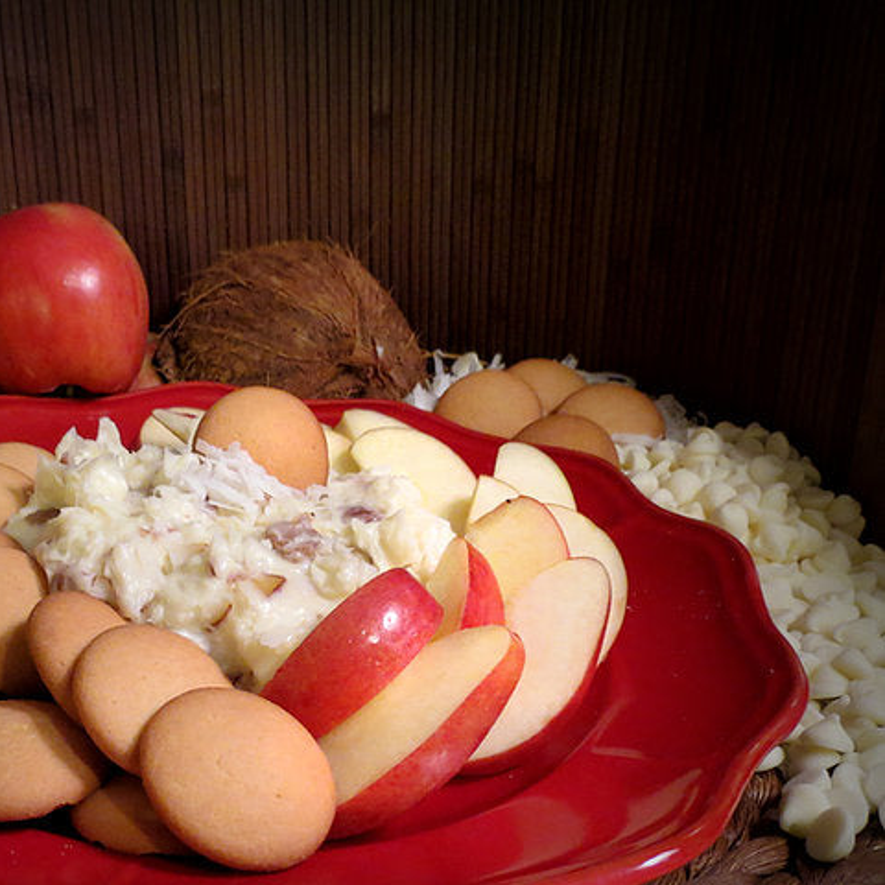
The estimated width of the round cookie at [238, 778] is 3.8 centimetres.
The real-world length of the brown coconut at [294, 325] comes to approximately 9.5 centimetres.
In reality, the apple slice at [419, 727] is 2.7 centimetres wide.
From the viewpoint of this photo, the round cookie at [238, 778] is 39.1 centimetres away.
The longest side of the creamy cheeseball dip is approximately 11.6 centimetres.
